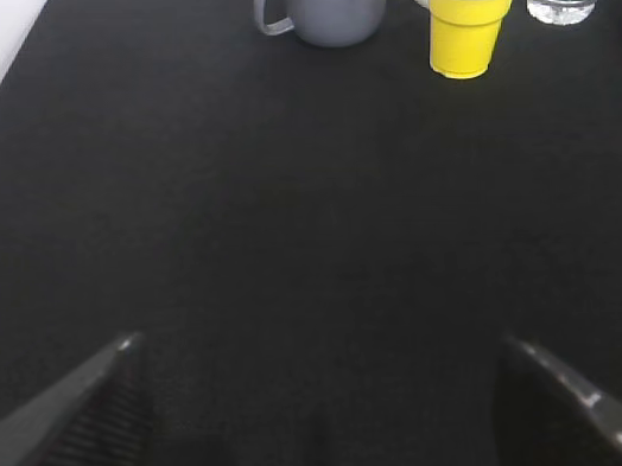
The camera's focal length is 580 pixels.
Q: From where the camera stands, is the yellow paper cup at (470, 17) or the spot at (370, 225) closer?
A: the spot at (370, 225)
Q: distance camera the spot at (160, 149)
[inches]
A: ~16.7 in
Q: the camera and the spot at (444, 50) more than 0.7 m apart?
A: nope
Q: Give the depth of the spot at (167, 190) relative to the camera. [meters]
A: ~0.397 m
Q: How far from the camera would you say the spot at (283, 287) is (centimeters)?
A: ~33.9 cm
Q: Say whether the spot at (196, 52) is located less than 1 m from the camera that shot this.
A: yep
